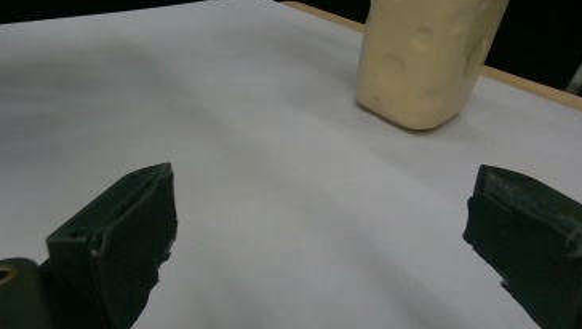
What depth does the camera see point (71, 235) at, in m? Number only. 0.062
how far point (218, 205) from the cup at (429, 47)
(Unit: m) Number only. 0.185
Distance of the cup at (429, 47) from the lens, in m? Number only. 0.250
